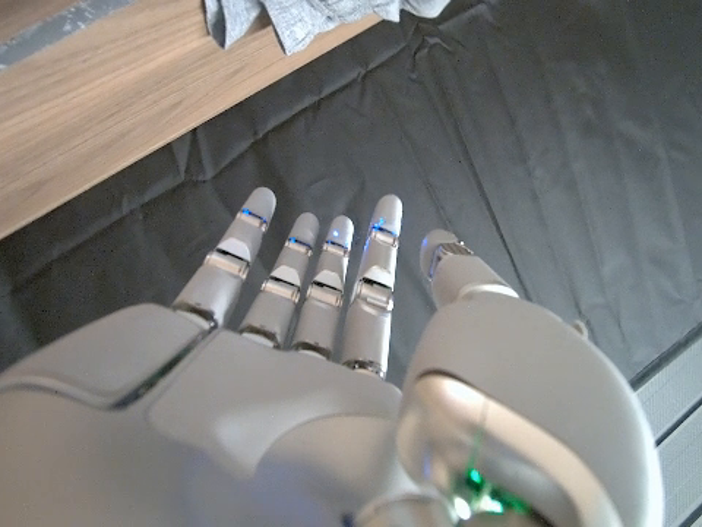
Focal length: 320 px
Prompt: Camera distance of the spot at pixel (171, 290)?
Response: about 18 in

Prompt: From the camera, how far is the spot at pixel (242, 167)?
Response: about 18 in

Prompt: how far the spot at pixel (683, 287) from the spot at pixel (85, 318)
Response: about 43 in

Prompt: From this vantage point, how far off is the spot at pixel (85, 318)?
Response: about 17 in

Prompt: closer one? the spot at pixel (414, 202) / the spot at pixel (683, 287)
Response: the spot at pixel (414, 202)

Prompt: If I'm looking through this camera, how far away is the spot at pixel (534, 186)?
Response: about 23 in

Prompt: does the spot at pixel (467, 141) exceed 12 in in distance from the camera
Answer yes or no.
Response: yes

